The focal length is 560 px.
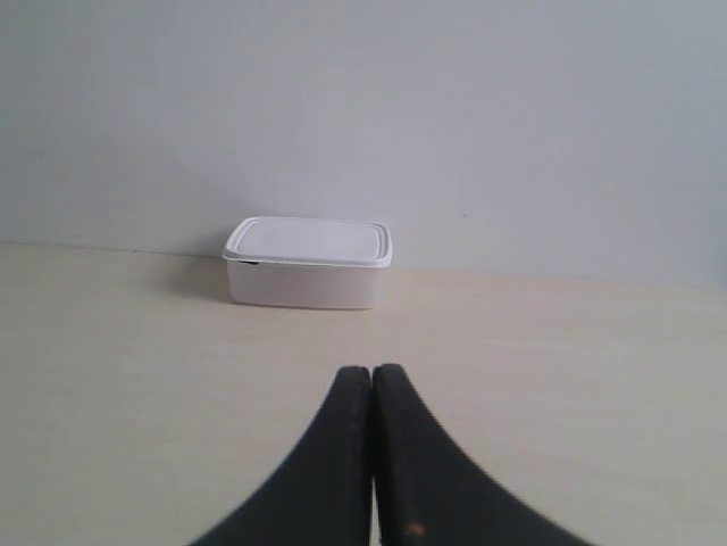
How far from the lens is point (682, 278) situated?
734mm

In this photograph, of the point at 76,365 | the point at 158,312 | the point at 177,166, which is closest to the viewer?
the point at 76,365

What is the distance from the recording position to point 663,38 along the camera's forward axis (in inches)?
24.01

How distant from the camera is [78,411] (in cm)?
45.4

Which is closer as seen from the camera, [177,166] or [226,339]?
[226,339]

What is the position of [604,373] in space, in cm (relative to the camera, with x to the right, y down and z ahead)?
(23.4, 11.7, 54.3)

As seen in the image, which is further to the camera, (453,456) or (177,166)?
(177,166)

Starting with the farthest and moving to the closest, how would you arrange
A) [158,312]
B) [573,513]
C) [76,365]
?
1. [158,312]
2. [76,365]
3. [573,513]

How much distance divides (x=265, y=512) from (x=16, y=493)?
399 millimetres

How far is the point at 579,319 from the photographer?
2.119 feet

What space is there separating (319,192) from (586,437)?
0.413 meters

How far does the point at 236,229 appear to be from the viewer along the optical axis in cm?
66.6

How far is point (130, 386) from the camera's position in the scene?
0.488 metres

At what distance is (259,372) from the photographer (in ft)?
1.690

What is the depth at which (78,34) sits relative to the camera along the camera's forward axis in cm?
64.4

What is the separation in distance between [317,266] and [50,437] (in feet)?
0.940

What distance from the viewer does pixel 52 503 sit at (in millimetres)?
369

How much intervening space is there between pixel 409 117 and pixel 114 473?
47.1cm

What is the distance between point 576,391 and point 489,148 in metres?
0.301

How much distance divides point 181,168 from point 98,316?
212 millimetres

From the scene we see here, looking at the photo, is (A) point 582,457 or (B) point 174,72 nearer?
(A) point 582,457

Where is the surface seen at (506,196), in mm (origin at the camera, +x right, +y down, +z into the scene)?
(179, -70, 698)

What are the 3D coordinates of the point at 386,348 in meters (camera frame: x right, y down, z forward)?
(0.025, 0.097, 0.565)
